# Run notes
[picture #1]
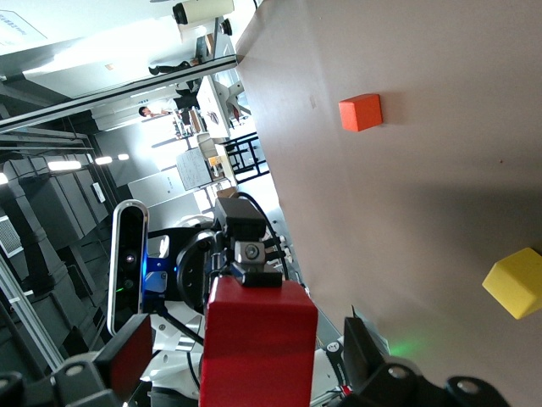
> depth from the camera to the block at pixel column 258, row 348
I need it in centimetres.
Approximately 14.7 cm
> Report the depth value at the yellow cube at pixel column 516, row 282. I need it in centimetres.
Approximately 34.3 cm
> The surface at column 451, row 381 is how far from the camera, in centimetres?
Approximately 10.0 cm
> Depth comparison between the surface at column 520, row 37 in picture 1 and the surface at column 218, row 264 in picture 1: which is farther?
The surface at column 520, row 37 in picture 1
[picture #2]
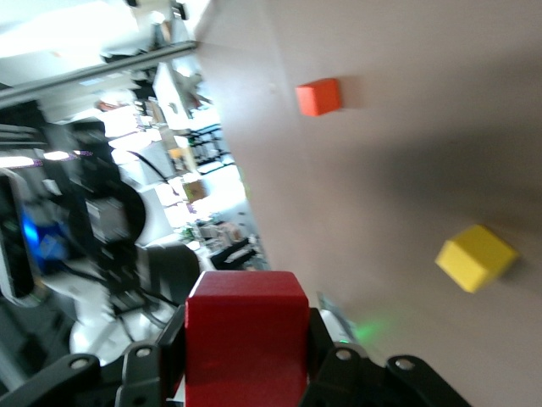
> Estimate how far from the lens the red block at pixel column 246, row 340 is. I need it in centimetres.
Approximately 13.0 cm
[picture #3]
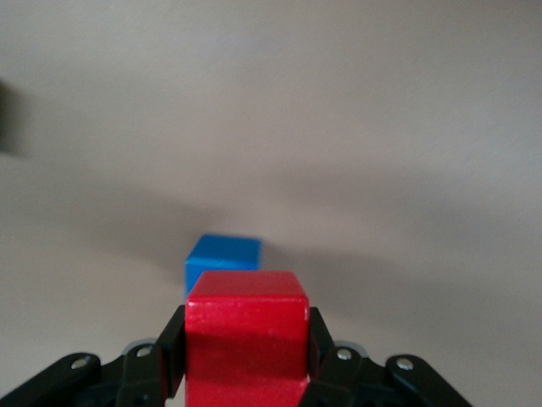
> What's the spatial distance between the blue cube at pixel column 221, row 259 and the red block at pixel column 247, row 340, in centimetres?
Approximately 10.1 cm
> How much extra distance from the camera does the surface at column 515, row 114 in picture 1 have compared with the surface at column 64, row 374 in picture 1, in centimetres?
Approximately 22.6 cm
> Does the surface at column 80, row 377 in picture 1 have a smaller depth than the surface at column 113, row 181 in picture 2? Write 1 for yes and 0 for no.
1
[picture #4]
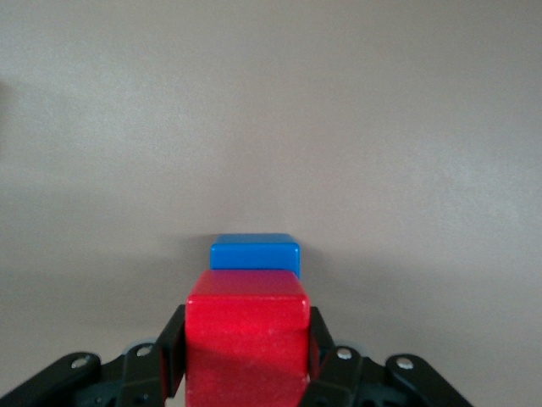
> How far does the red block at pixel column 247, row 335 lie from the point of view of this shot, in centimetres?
Approximately 13.5 cm
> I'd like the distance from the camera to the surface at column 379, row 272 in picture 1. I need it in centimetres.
Approximately 76.8 cm
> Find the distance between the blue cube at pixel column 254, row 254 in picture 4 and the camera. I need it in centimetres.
Approximately 18.1 cm
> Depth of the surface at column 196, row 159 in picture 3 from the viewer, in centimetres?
Approximately 25.3 cm
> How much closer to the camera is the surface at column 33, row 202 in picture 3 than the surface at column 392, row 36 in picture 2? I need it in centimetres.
12.5 cm
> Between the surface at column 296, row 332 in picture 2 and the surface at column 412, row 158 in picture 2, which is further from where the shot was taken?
The surface at column 412, row 158 in picture 2
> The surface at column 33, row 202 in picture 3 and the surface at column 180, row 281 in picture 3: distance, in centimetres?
Approximately 13.7 cm
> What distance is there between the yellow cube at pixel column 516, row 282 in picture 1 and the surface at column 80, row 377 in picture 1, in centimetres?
Approximately 39.9 cm
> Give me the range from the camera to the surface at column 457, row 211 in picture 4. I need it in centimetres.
Approximately 23.8 cm
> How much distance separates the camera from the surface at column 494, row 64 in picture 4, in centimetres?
Approximately 23.6 cm
